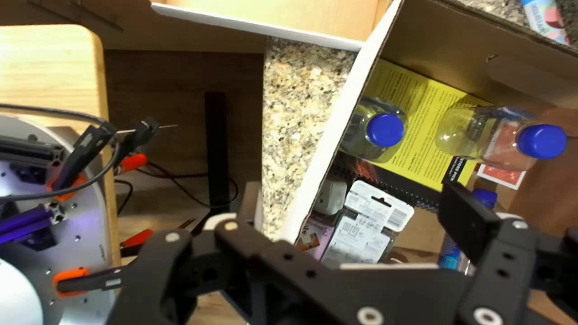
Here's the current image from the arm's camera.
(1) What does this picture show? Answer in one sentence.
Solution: A black robotic gripper is seen from above over an open cardboard box holding plastic bottles and packaged items, next to a speckled counter and some equipment with cables.
(2) Depth reading at the surface at (454, 272), in mm?
Solution: 95
(3) What's the distance from my viewpoint to the box at (438, 41), in mm?
Solution: 322
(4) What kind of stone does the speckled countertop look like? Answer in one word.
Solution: Granite
(5) Would you say the surface at (328, 153) sits under 100 millimetres away from the camera?
Solution: No.
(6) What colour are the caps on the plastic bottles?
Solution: The bottle caps are blue.
(7) Find the distance between the surface at (327, 211) and the camera. I need it in mm.
Solution: 471
